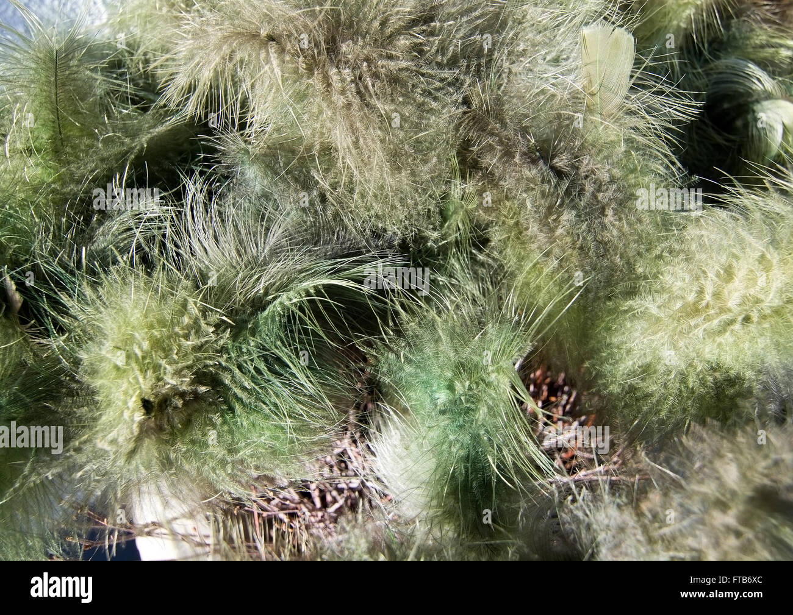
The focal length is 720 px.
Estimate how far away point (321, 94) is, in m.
0.166
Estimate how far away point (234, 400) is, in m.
0.163
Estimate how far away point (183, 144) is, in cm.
18.4
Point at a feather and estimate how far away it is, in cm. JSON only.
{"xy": [607, 66], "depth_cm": 17.4}
